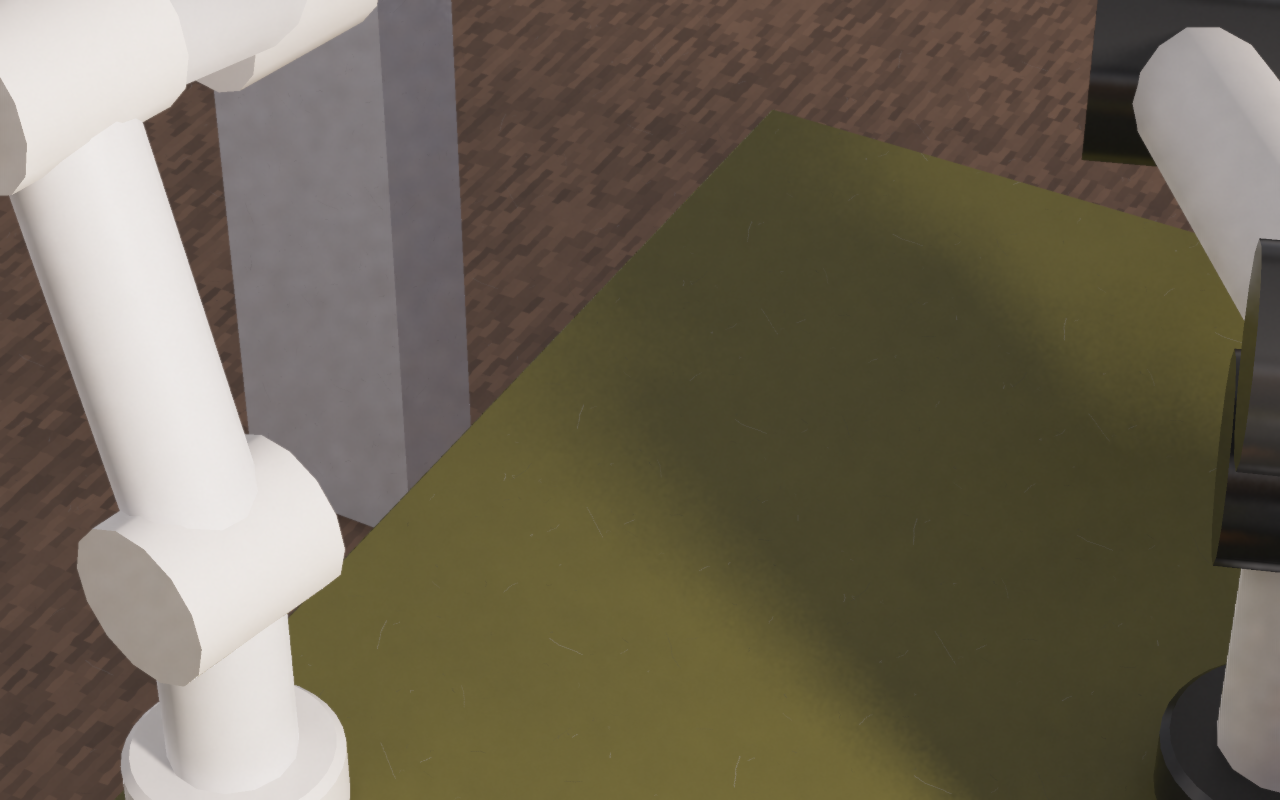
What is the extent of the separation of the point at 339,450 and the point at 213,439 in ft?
4.606

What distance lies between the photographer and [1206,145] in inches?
53.23

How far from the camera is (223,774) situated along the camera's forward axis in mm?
1326

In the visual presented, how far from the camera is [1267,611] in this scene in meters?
1.283

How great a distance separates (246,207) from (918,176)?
905mm

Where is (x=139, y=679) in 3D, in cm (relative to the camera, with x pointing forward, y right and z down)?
(253.5, -40.7, 22.7)

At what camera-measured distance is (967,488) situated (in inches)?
60.94

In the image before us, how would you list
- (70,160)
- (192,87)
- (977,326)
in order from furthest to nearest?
(192,87)
(977,326)
(70,160)

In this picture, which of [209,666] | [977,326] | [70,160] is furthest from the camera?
[977,326]

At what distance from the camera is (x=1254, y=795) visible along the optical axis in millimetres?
1331

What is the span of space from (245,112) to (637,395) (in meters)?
0.947

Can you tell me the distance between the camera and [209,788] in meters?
1.333

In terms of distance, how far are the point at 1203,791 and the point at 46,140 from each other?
56.0 cm

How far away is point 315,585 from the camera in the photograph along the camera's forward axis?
1293 mm

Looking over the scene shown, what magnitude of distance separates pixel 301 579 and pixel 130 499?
79 mm

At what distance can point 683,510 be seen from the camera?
153.5 centimetres

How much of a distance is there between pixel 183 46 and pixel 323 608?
37.0 centimetres

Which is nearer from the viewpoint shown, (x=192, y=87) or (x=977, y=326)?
(x=977, y=326)

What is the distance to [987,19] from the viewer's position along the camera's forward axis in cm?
334.4

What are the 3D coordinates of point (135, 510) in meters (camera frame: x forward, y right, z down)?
(1.253, -0.203, 0.044)

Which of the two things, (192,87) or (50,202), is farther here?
(192,87)

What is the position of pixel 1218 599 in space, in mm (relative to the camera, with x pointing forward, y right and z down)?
(1482, 275, 95)
